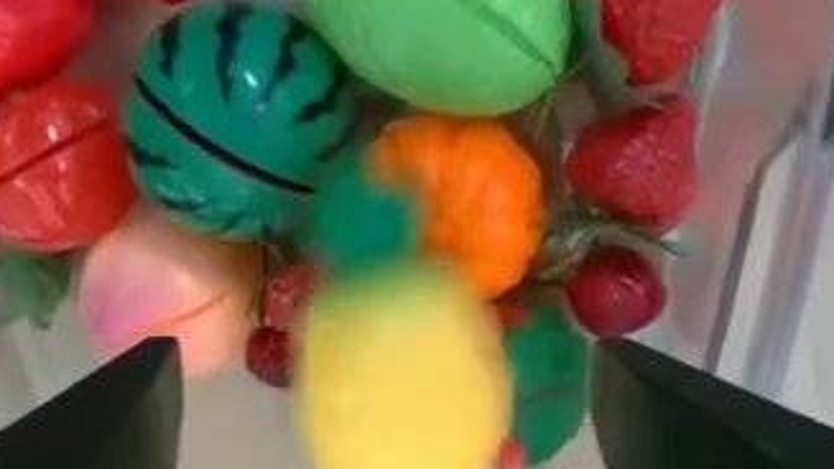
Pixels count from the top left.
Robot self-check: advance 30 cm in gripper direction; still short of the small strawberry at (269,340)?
no
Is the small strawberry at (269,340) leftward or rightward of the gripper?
left
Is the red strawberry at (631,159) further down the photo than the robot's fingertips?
no
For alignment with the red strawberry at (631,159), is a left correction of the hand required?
no
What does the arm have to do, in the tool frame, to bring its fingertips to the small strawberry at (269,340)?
left: 3.0 cm, down: 5.9 cm, forward: 12.2 cm
